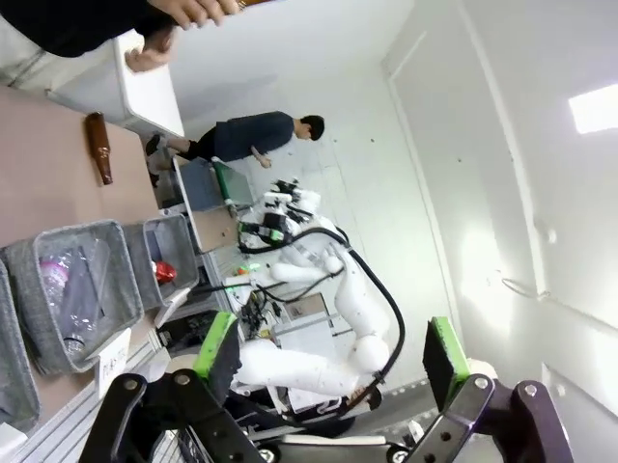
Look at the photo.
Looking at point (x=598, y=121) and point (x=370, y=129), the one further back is point (x=370, y=129).
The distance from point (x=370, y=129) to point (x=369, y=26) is 127 centimetres.
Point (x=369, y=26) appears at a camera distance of 257 centimetres.
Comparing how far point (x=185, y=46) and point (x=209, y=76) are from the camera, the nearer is point (x=185, y=46).
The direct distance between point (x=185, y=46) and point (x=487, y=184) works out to 239 centimetres.
